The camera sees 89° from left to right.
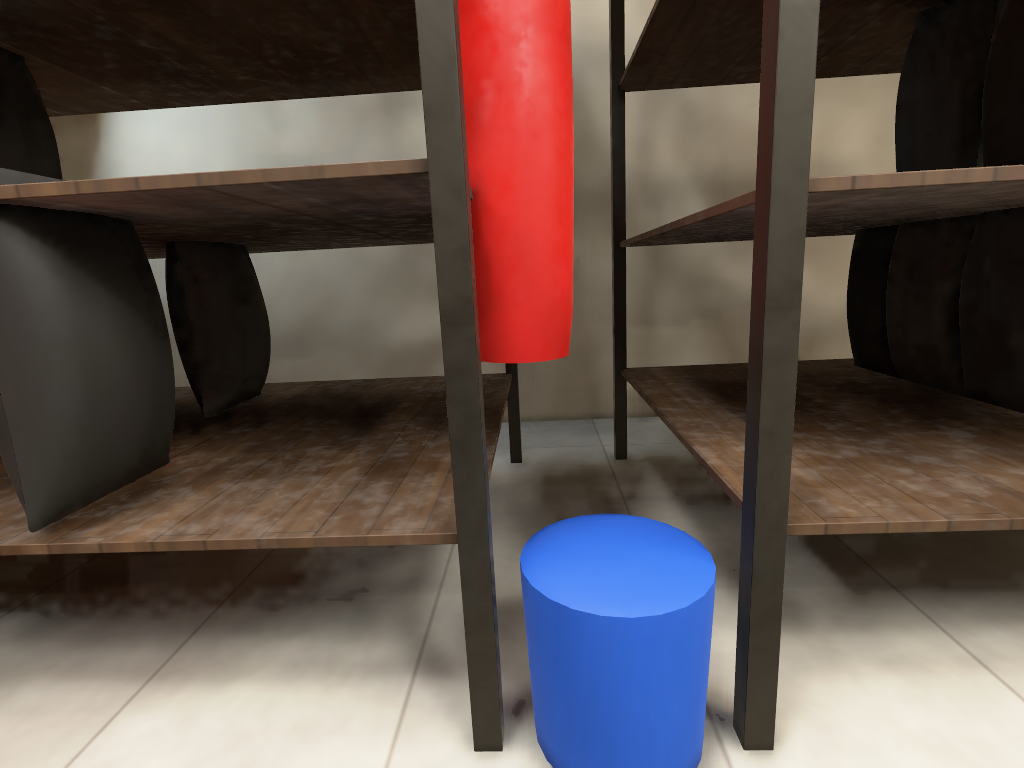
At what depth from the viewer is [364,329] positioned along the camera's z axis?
2483mm

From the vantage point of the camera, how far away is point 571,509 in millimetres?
1573

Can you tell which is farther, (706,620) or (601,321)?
(601,321)

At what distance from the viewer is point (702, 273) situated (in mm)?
2363

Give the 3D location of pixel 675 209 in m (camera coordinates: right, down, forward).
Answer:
(0.730, -0.779, 2.312)

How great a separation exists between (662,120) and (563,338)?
1.759 m

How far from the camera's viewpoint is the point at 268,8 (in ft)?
3.899

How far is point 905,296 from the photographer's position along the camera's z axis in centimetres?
127.6

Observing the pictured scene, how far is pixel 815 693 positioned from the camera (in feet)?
2.817

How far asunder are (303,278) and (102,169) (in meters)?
1.026

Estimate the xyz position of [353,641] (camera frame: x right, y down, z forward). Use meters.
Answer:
(-0.319, 0.518, 1.041)

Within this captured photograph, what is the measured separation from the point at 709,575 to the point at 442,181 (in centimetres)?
61.6

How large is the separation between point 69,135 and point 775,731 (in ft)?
10.914

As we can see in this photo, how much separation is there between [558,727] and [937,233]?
4.360 feet

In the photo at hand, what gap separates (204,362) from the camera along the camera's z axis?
4.492 ft

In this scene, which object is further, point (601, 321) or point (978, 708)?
point (601, 321)

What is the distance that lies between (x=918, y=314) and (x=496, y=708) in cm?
129.3

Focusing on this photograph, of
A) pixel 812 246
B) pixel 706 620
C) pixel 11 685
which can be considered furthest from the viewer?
pixel 812 246

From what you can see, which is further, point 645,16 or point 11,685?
point 645,16

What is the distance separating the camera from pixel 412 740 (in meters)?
0.810

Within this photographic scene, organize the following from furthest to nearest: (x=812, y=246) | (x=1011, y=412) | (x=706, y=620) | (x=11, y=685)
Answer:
(x=812, y=246)
(x=1011, y=412)
(x=11, y=685)
(x=706, y=620)

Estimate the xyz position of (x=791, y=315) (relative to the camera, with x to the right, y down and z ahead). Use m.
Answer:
(0.341, -0.084, 0.632)

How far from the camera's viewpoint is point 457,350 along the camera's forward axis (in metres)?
0.658
